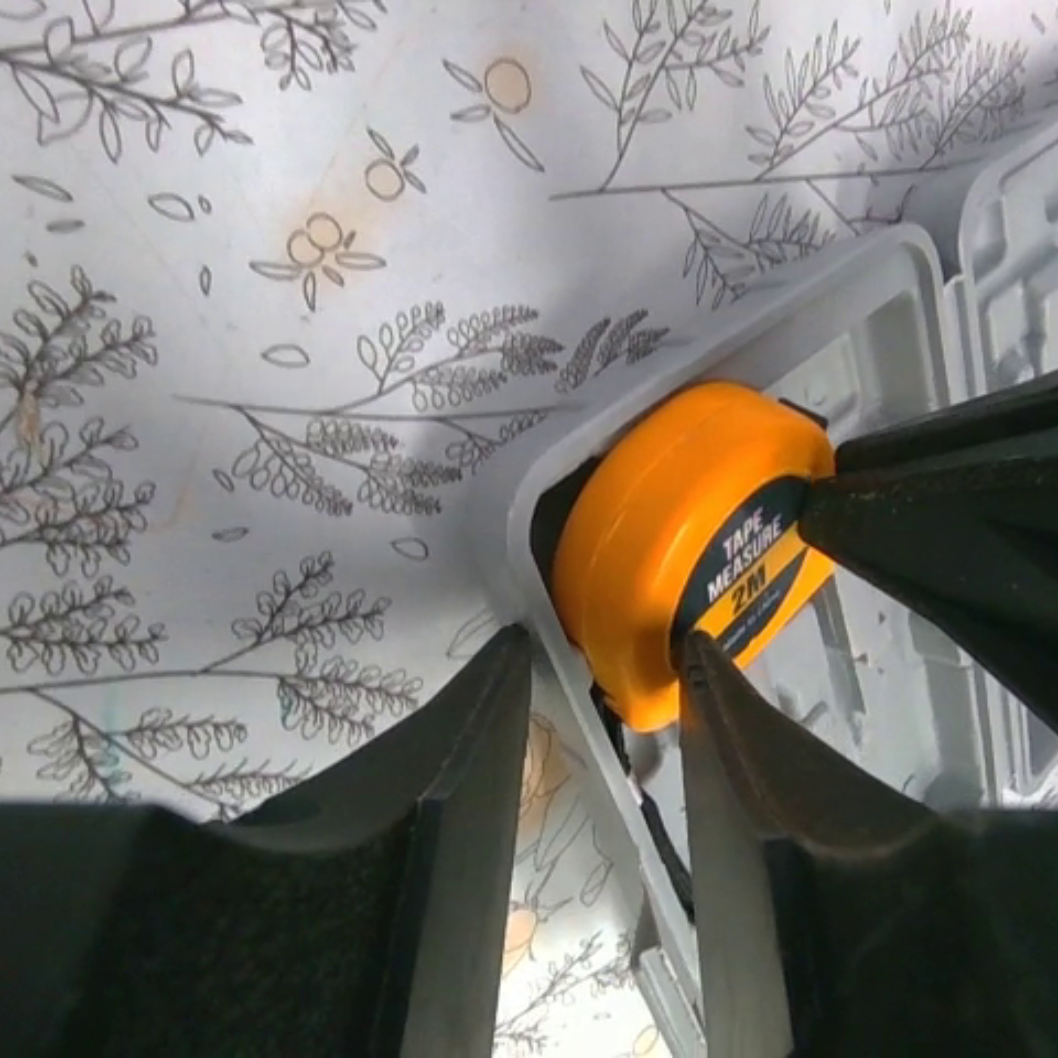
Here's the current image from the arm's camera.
How wide is the tape measure at pixel x=677, y=541 from the gripper's point of view?
Answer: 54 millimetres
